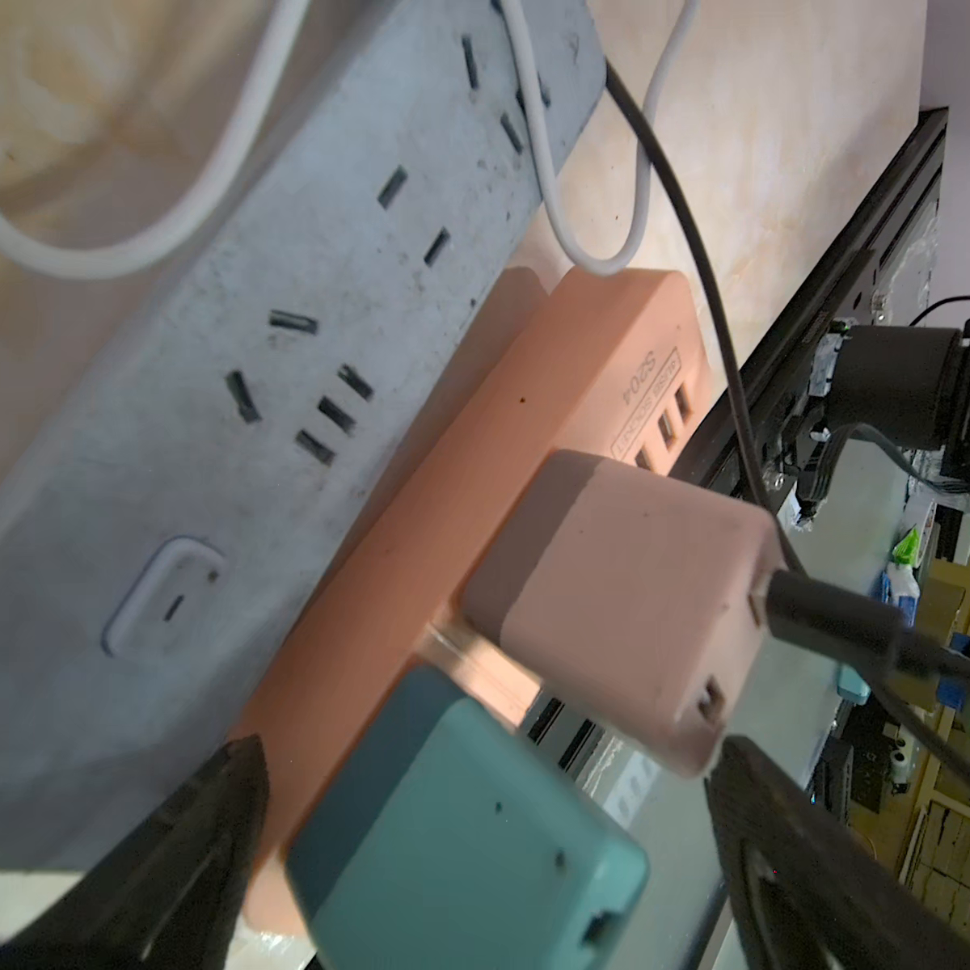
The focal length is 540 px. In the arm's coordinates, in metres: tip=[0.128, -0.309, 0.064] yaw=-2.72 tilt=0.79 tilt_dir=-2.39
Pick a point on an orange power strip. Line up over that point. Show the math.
Orange power strip: pixel (581, 379)
Spot straight below the gripper: (477, 777)
Offset right in the image ≈ 0.052 m
Offset up in the image ≈ 0.061 m
Image right, in the arm's axes = (cos(yaw), sin(yaw)) = (cos(-2.72), sin(-2.72)) = (-0.912, -0.409)
Image up, in the arm's axes = (-sin(yaw), cos(yaw)) = (0.409, -0.912)
Move = offset right × image right + offset up × image up = 0.052 × (-0.912, -0.409) + 0.061 × (0.409, -0.912) = (-0.022, -0.077) m
New position = tip + move = (0.128, -0.309) + (-0.022, -0.077) = (0.106, -0.386) m
Length of the move = √((-0.022)² + (-0.077)²) = 0.080 m
Lined up before moving (within 0.02 m)? 0.080 ≥ 0.02, so no
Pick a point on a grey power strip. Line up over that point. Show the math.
Grey power strip: pixel (243, 379)
Spot straight below the gripper: (477, 777)
Offset right in the image ≈ -0.025 m
Offset up in the image ≈ 0.065 m
Image right, in the arm's axes = (cos(yaw), sin(yaw)) = (cos(-2.72), sin(-2.72)) = (-0.912, -0.409)
Image up, in the arm's axes = (-sin(yaw), cos(yaw)) = (0.409, -0.912)
Move = offset right × image right + offset up × image up = -0.025 × (-0.912, -0.409) + 0.065 × (0.409, -0.912) = (0.049, -0.049) m
New position = tip + move = (0.128, -0.309) + (0.049, -0.049) = (0.177, -0.358) m
Length of the move = √(0.049² + (-0.049)²) = 0.069 m
Lined up before moving (within 0.02 m)? 0.069 ≥ 0.02, so no
